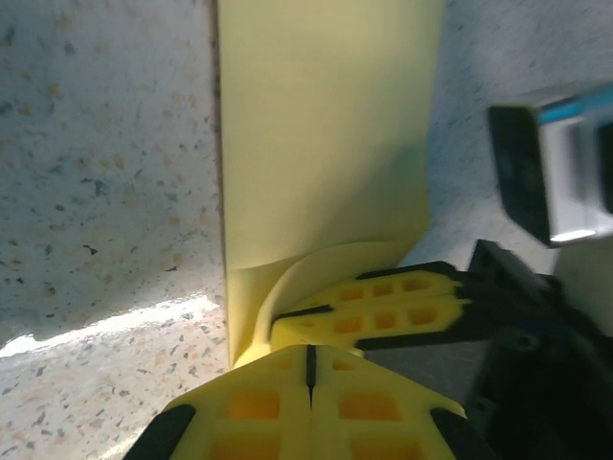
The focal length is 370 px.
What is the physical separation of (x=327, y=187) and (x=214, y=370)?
0.073 metres

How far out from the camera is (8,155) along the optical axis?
0.073 meters

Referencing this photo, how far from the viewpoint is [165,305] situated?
0.106 metres

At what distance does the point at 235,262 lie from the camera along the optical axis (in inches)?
4.58

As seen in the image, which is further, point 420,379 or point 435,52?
point 435,52

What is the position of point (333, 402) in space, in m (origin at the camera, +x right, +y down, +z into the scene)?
(0.005, 0.030, 0.065)

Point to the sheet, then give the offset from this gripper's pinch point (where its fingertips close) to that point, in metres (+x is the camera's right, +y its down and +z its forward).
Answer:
(326, 125), offset (0.005, -0.068, 0.029)

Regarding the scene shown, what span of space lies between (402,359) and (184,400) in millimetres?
61

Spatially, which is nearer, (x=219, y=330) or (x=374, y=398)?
(x=374, y=398)

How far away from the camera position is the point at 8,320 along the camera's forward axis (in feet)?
0.269

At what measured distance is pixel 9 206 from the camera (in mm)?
76

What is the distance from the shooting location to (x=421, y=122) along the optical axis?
0.154 m

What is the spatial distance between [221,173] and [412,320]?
7.3 centimetres

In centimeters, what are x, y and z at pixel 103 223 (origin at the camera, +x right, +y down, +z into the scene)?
(-4.8, -0.1, 8.8)

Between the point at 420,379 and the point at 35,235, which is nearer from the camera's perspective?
the point at 35,235

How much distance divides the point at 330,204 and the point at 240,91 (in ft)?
0.172

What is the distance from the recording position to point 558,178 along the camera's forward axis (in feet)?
0.318

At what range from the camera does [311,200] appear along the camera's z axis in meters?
0.129
